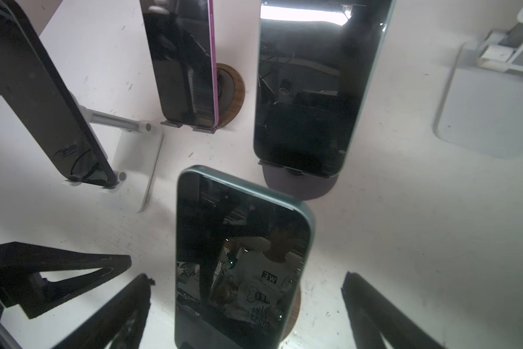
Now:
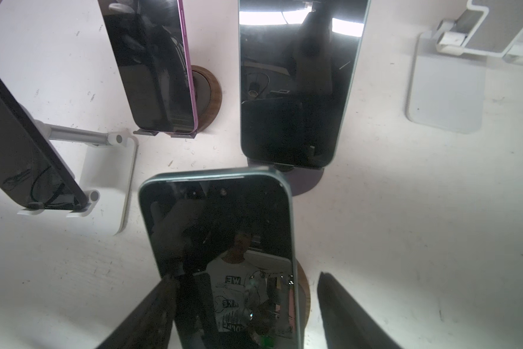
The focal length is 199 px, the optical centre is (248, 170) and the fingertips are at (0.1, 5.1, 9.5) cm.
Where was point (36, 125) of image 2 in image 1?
[80, 110]
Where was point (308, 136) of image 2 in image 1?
[319, 147]
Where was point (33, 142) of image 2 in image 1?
[77, 124]
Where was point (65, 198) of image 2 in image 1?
[100, 175]
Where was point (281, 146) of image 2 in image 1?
[292, 153]
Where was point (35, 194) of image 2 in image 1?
[77, 168]
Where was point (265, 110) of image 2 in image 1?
[280, 116]
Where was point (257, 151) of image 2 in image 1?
[270, 156]
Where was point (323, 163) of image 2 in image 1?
[331, 173]
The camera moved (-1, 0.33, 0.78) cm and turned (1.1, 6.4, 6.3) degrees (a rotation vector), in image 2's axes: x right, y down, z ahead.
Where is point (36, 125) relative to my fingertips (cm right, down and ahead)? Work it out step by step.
Match in image 1: (80, 110)
Lens distortion: small
Corrected for the turn = (80, 110) rotated by (-1.1, -6.4, -6.3) degrees = (33, 130)
Parallax in y = 130 − 125 = 5 px, too small to triangulate
Depth ≈ 14.3 cm
Right of the camera = (x − centre x) × depth ÷ focal length = (36 − 248) × 14.3 ÷ 199 = -15.2 cm
Down from the camera = (y − centre y) × depth ÷ focal length = (125 − 170) × 14.3 ÷ 199 = -3.2 cm
From the fingertips = (right, down, depth) − fingertips = (-15.2, -3.2, 14.3) − (0.1, 5.1, 9.5) = (-15.3, -8.3, 4.8) cm
Between the fingers? no
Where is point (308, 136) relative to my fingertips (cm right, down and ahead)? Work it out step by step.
Match in image 1: (319, 147)
Lens distortion: small
Corrected for the turn = (319, 147) rotated by (-1.1, -6.4, -6.3) degrees = (292, 145)
Parallax in x = 292 − 308 = -16 px
Pixels from centre = 292 − 248 = 44 px
Depth = (focal length × move right − pixels from centre × move ahead) ÷ parallax = (199 × (-1) − 44 × 0.78) ÷ (-16) = (-199 − 34.32) ÷ (-16) = -233.32 ÷ (-16) = 14.6 cm
Right of the camera ≈ 4.5 cm
Down from the camera ≈ -2.3 cm
From the fingertips = (right, down, depth) − fingertips = (4.5, -2.3, 14.6) − (0.1, 5.1, 9.5) = (4.4, -7.4, 5.1) cm
Between the fingers? no
